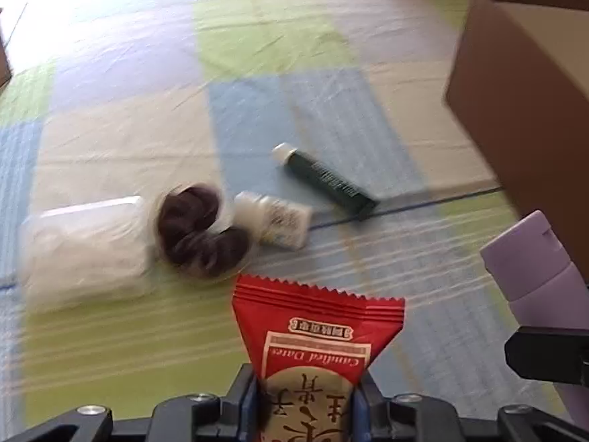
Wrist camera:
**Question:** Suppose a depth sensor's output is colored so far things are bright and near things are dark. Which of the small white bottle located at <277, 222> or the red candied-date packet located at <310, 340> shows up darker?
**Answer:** the red candied-date packet

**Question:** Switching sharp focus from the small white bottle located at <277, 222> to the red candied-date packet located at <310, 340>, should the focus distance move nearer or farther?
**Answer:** nearer

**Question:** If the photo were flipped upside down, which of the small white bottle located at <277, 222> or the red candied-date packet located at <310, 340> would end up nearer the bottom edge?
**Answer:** the small white bottle

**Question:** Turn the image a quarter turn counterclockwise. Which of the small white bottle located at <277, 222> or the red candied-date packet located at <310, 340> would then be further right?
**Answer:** the red candied-date packet

